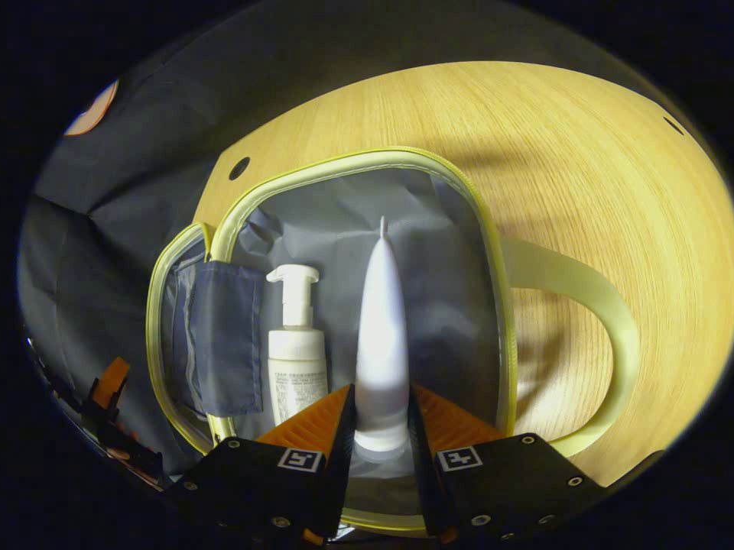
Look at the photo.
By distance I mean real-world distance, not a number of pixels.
distance from the spot at (388,98) to the spot at (254,308) is roughly 34cm
The camera is separated from the spot at (206,210) by 39cm.
Comparing the spot at (219,171) and the spot at (541,196), the more distant object is the spot at (219,171).
The picture puts the spot at (388,98) at a depth of 26cm.
The spot at (254,308) appears at a camera distance of 22cm.
